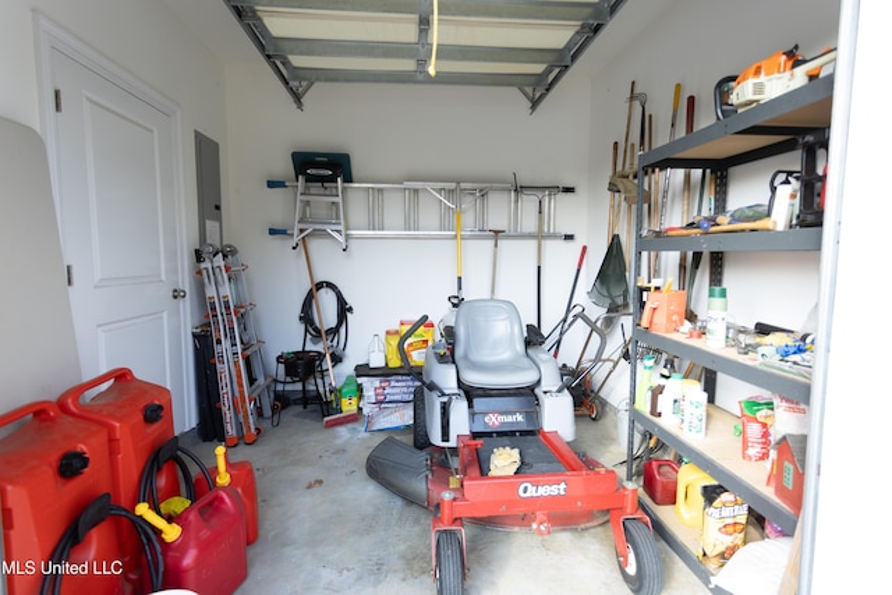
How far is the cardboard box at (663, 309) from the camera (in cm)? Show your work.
Edge pixels: (641, 314), (686, 314)
Actual span ~ 19.4 cm
Span in pixels = 686 - 641 = 45 px
Focal length ~ 450 px
Distance from the camera = focal length * actual span / span in pixels = 450 * 19.4 / 45 = 194.0 cm
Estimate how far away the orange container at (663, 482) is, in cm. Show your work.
Edge pixels: (659, 458), (659, 505)
Actual span ~ 21.8 cm
Span in pixels = 505 - 458 = 47 px
Distance from the camera = focal length * actual span / span in pixels = 450 * 21.8 / 47 = 208.7 cm
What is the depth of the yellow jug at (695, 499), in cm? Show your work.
Edge pixels: (700, 469), (681, 522)
Actual span ~ 23.9 cm
Span in pixels = sqrt((700 - 681)**2 + (522 - 469)**2) = 56 px
Distance from the camera = focal length * actual span / span in pixels = 450 * 23.9 / 56 = 192.1 cm
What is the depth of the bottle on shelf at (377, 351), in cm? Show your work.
Edge pixels: (376, 334), (376, 368)
Actual span ~ 27.1 cm
Span in pixels = 368 - 334 = 34 px
Distance from the camera = focal length * actual span / span in pixels = 450 * 27.1 / 34 = 358.7 cm
